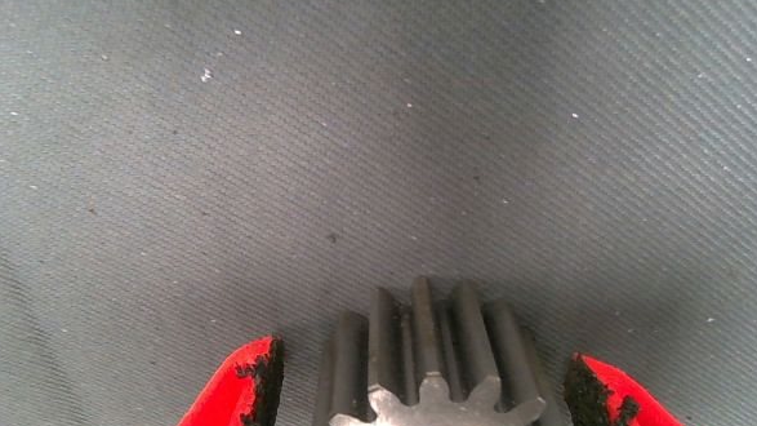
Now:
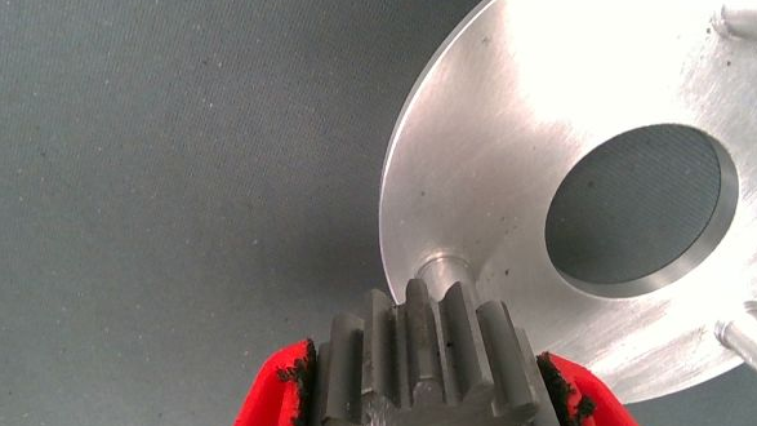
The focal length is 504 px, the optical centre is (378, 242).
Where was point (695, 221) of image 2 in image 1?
out of view
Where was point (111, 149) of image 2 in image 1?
[588, 181]
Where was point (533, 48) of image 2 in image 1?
out of view
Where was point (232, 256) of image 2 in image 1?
[668, 334]
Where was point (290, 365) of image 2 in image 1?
on the gripper
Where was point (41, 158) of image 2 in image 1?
[483, 185]
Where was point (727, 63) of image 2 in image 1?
out of view
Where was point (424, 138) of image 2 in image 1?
out of view
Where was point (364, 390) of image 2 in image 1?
on the gripper
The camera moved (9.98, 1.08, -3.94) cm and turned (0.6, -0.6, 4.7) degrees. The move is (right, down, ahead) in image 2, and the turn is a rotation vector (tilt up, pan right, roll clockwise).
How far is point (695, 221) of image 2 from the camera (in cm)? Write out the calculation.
Match in image 1: out of view, so can't triangulate
Depth by eye: about 13.8 cm
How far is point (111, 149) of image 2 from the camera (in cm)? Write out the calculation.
Match in image 1: (588, 181)
Lens distortion: small
With the camera's turn undone = (588, 181) rotated by (-0.6, 0.6, -4.7) degrees = (588, 169)
Disparity in x = 588 - 111 = 477 px
Pixels from centre = 588 - 378 = 210 px
Depth = (focal length * move right - pixels from centre * move ahead) / disparity = (504 * 9.98 - 210 * (-3.94)) / 477 = (5029.92 - (-827.4)) / 477 = 5857.32 / 477 = 12.3 cm
